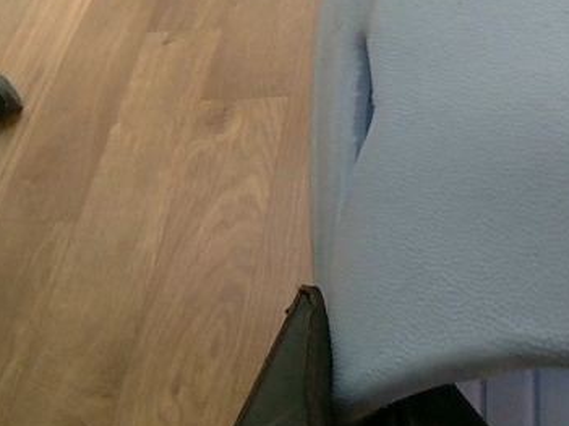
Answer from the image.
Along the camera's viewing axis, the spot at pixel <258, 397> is 71 millimetres out.
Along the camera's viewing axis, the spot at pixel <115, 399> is 595 millimetres out.
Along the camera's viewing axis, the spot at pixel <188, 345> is 602 millimetres out.
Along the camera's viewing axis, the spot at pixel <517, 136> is 71 millimetres out.
